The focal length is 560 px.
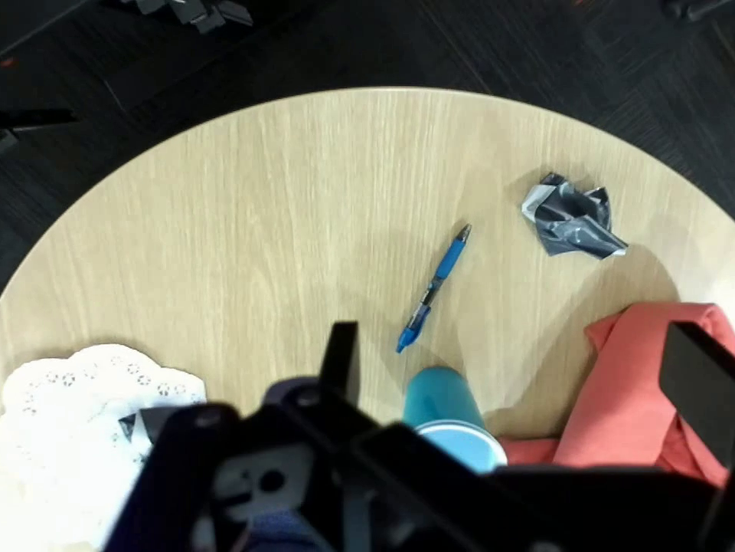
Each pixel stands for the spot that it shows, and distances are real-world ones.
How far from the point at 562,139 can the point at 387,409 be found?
0.302 m

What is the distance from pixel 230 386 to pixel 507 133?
35.0 cm

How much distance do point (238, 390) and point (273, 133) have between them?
0.819 ft

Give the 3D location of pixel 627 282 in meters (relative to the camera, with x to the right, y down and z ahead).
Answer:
(0.243, 0.006, 0.512)

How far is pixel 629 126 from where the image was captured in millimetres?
1275

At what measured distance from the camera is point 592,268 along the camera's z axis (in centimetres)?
50.7

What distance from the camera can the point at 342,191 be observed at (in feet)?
1.597

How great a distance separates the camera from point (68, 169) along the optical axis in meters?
1.283

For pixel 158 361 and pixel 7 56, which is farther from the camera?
pixel 158 361

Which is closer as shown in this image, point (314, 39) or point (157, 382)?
point (157, 382)

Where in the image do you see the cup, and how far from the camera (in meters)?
(439, 399), 0.463 meters

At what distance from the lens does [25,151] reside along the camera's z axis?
126.9 centimetres

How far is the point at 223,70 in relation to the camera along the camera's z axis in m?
1.225

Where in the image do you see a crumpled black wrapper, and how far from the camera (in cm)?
(573, 219), 46.5 cm

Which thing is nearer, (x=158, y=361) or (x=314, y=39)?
(x=158, y=361)

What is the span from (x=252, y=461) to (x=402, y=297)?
0.412 m

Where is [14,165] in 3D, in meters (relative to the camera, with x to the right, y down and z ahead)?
(-0.766, -0.239, 1.279)

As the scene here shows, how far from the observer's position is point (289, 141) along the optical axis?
0.475 m

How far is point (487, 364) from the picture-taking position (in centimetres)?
54.1
